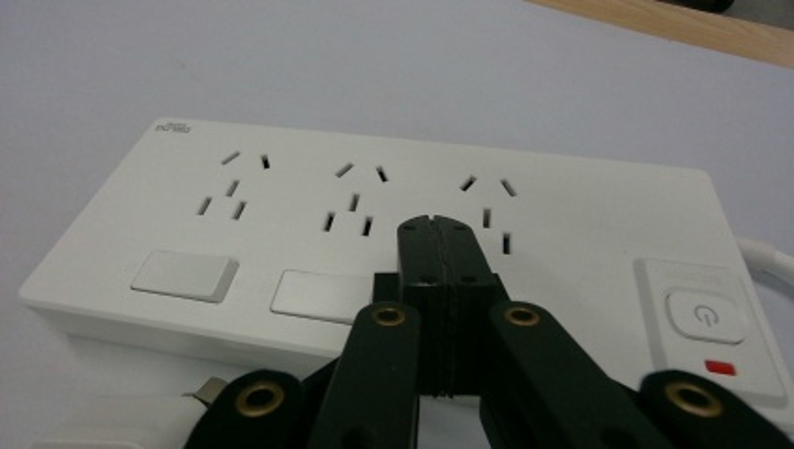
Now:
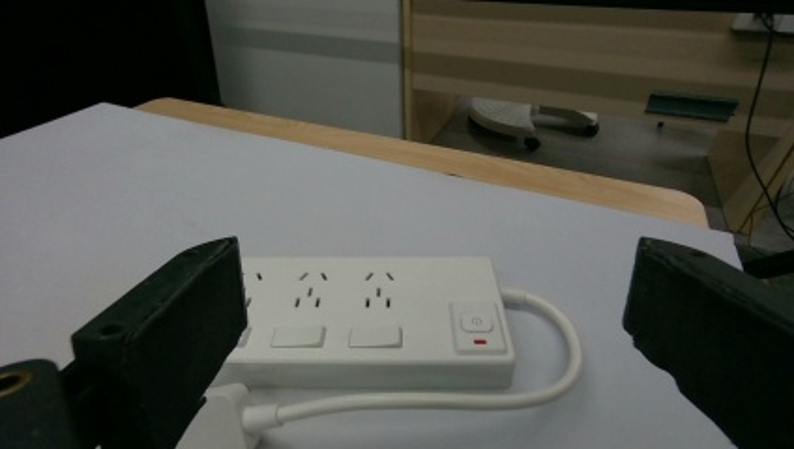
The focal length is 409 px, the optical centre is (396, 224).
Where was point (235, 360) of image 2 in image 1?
[193, 329]
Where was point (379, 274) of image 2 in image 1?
[487, 180]
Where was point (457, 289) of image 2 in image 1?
[648, 230]
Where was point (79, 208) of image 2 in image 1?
[28, 28]
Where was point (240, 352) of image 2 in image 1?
[207, 314]
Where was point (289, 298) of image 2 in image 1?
[314, 211]
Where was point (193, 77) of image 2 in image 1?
out of view
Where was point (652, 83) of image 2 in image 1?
out of view
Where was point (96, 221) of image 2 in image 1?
[47, 49]
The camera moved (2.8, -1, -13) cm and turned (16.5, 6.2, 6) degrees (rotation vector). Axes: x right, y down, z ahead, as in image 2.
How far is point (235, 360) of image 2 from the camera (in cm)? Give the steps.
Match in image 1: (193, 329)
Lens distortion: small
Corrected for the turn = (193, 329) rotated by (-16.5, -6.2, -6) degrees = (121, 511)
Disparity in y = 511 - 360 = 151 px
Pixels from centre = 511 - 224 = 287 px
Depth = (focal length * move down - pixels from centre * move ahead) / disparity = (409 * (-1) - 287 * (-13)) / 151 = (-409 - (-3731)) / 151 = 3322 / 151 = 22.0 cm
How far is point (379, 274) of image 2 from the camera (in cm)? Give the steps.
Match in image 1: (487, 180)
Lens distortion: small
Corrected for the turn = (487, 180) rotated by (-16.5, -6.2, -6) degrees = (443, 291)
Disparity in x = 443 - 379 = 64 px
Pixels from centre = 443 - 396 = 47 px
Depth = (focal length * move right - pixels from centre * move ahead) / disparity = (409 * 2.8 - 47 * (-13)) / 64 = (1145.2 - (-611)) / 64 = 1756.2 / 64 = 27.4 cm
